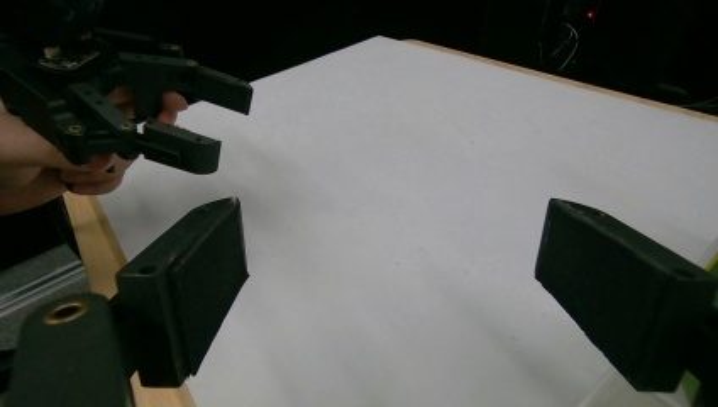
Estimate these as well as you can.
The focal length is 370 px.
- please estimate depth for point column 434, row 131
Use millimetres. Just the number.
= 395
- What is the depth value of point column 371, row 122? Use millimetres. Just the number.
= 423
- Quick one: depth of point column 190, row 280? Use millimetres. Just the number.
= 72
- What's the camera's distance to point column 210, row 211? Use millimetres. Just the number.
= 90
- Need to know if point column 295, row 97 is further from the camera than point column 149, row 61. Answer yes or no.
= Yes
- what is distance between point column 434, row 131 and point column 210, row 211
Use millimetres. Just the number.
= 337
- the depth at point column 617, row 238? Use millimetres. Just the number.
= 76
